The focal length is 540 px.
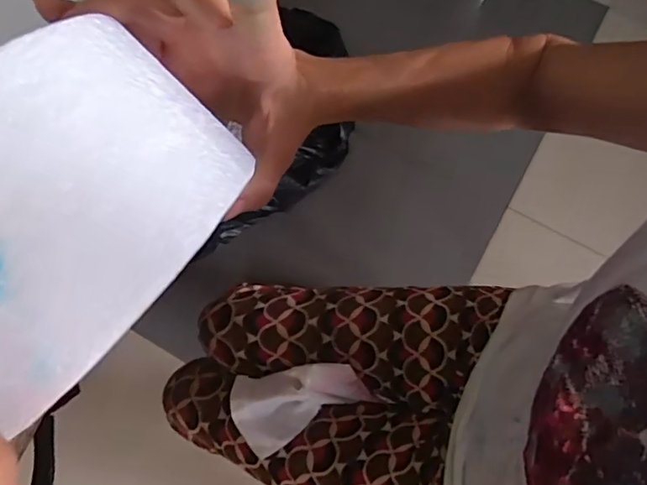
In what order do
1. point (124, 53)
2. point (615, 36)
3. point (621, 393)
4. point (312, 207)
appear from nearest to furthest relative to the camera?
point (124, 53) < point (621, 393) < point (312, 207) < point (615, 36)

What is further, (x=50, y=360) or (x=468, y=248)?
(x=468, y=248)

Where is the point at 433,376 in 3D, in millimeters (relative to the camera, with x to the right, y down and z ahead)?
(108, 132, 527)

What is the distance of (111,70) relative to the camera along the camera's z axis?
16.7 cm

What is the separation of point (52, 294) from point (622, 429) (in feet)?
0.88

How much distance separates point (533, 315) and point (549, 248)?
2.154 feet

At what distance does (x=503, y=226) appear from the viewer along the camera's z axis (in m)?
1.12

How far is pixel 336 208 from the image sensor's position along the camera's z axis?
106.1 centimetres

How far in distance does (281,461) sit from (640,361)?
367 mm

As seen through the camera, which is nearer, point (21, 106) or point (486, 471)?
point (21, 106)

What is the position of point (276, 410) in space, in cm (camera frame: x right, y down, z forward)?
(-4.7, 16.5, 52.6)

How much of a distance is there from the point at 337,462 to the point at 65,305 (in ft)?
1.40

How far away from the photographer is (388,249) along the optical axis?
3.666ft

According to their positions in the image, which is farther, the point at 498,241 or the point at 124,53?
the point at 498,241

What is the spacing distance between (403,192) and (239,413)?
26.00 inches

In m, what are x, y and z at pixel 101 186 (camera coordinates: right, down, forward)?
(-0.062, -0.016, 0.150)

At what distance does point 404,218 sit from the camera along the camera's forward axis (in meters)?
1.10

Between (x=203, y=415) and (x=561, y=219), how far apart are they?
813 mm

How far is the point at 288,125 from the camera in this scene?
0.25 meters

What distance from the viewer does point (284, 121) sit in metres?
0.25

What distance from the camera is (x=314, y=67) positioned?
0.971ft

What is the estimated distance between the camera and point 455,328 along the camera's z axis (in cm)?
52.5

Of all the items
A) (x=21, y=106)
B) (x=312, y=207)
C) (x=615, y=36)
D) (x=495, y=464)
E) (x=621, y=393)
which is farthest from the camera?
(x=615, y=36)
